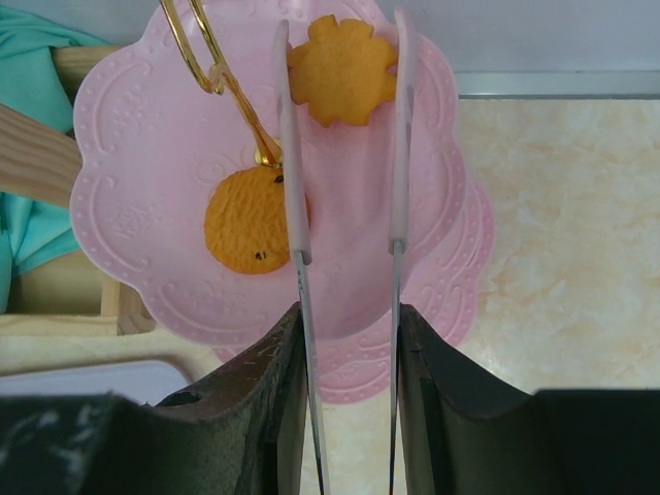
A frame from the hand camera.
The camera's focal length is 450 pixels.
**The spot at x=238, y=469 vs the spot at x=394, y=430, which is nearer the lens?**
the spot at x=238, y=469

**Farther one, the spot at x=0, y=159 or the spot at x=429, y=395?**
the spot at x=0, y=159

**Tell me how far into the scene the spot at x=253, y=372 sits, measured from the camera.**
8.9 centimetres

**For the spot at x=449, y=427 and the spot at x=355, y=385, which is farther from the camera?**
the spot at x=355, y=385

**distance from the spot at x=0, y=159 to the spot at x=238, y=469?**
28.9 centimetres

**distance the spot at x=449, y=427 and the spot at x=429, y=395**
1.7 centimetres

